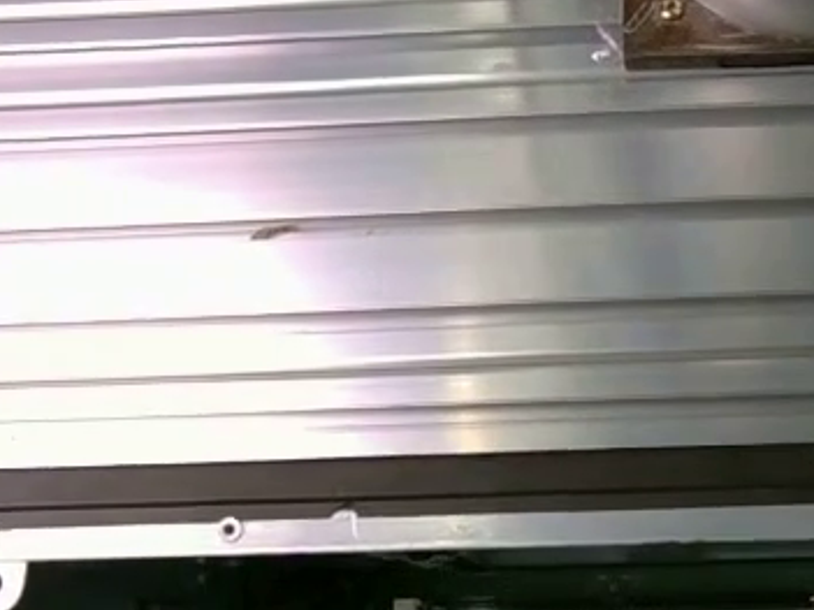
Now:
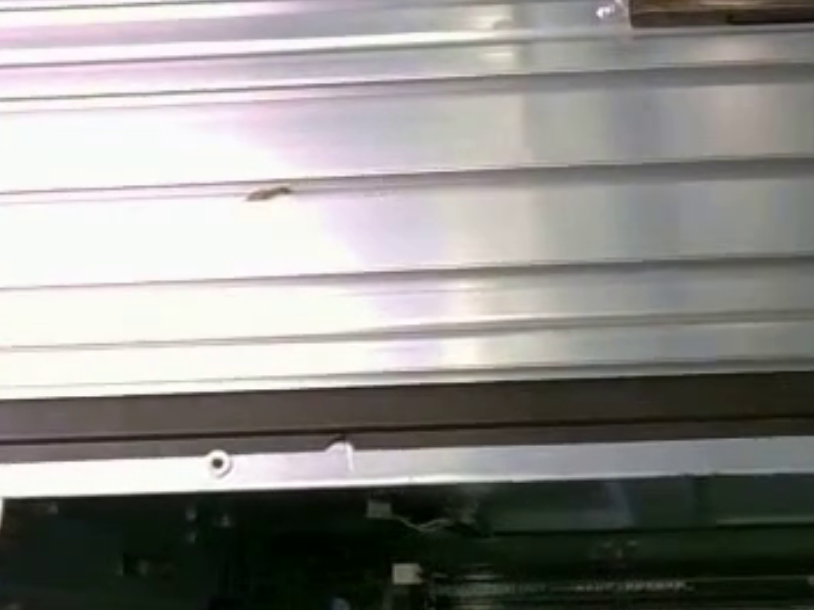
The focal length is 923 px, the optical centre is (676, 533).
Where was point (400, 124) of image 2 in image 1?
[400, 164]
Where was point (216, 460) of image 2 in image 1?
[228, 526]
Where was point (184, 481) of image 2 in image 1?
[198, 545]
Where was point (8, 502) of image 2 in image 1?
[32, 564]
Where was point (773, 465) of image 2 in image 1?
[752, 532]
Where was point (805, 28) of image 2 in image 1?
[795, 72]
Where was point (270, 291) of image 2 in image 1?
[274, 327]
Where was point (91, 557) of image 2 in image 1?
[106, 605]
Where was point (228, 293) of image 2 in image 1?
[233, 329]
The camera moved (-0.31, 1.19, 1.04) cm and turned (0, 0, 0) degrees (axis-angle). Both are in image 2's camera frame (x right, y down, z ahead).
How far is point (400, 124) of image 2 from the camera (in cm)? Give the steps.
Match in image 1: (400, 164)
Lens distortion: small
With the camera's turn undone = (400, 164) rotated by (0, 0, 0) degrees = (400, 164)
Disparity in y = 164 - 124 = 40 px
Pixels from centre = 164 - 533 = -369 px
Depth = (focal length · move down - pixels from centre · move ahead) / disparity = (923 · 1.19 - (-369) · 1.04) / 40 = (1098.37 - (-383.76)) / 40 = 1482.13 / 40 = 37.1 cm
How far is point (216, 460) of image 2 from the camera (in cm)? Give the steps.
Match in image 1: (228, 526)
Lens distortion: small
With the camera's turn undone = (228, 526) rotated by (0, 0, 0) degrees = (228, 526)
Disparity in y = 526 - 460 = 66 px
Pixels from centre = 526 - 533 = -7 px
Depth = (focal length · move down - pixels from centre · move ahead) / disparity = (923 · 1.19 - (-7) · 1.04) / 66 = (1098.37 - (-7.28)) / 66 = 1105.65 / 66 = 16.8 cm
